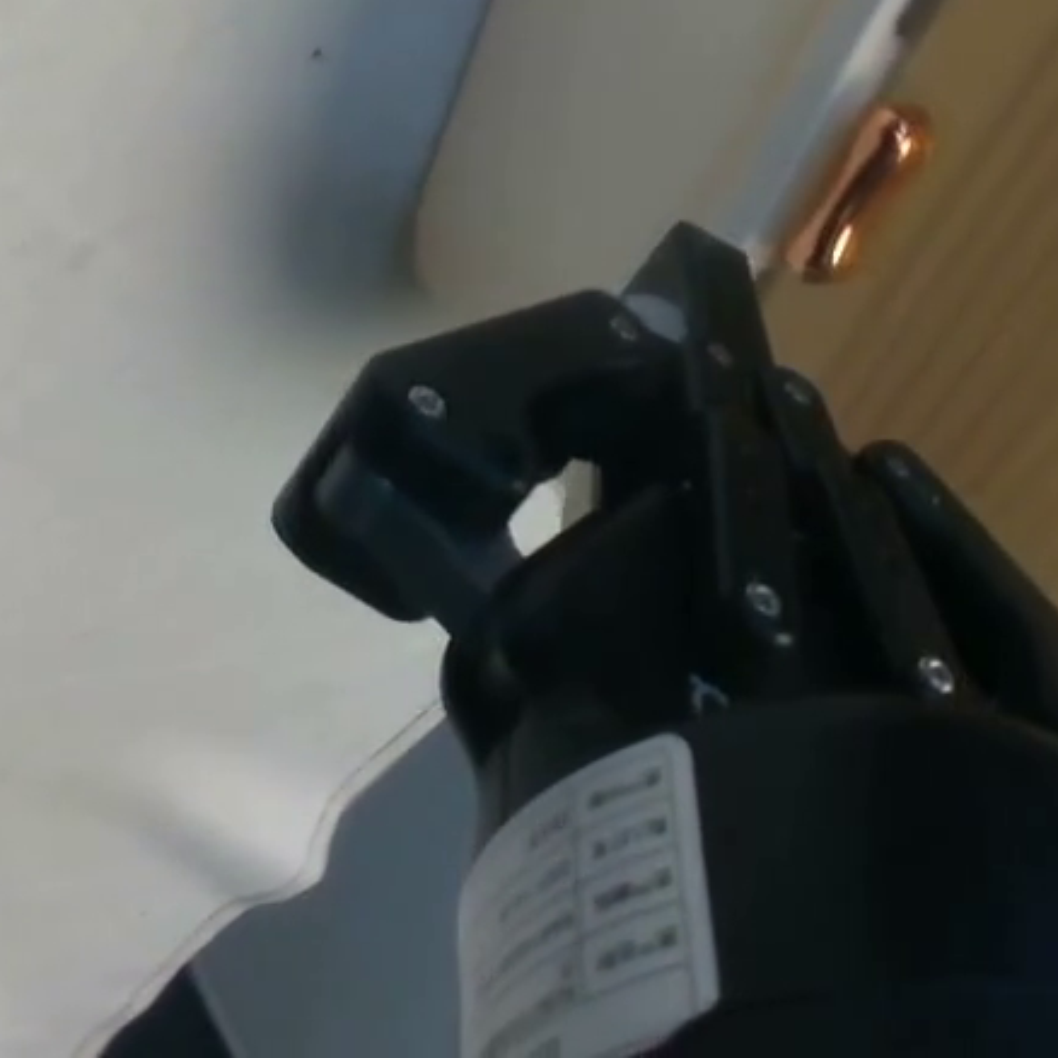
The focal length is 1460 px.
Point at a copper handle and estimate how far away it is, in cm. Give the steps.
Pixel: (863, 184)
Edge pixels: (802, 278), (915, 107)
Apparent size = √((915 - 802)² + (278 - 107)²) = 205 px
True size ≈ 4.5 cm
Distance from the camera = focal length × true size / apparent size = 1460 × 4.5 / 205 = 32.0 cm
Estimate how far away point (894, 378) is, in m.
0.344
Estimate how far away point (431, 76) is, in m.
0.443
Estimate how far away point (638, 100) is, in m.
0.377
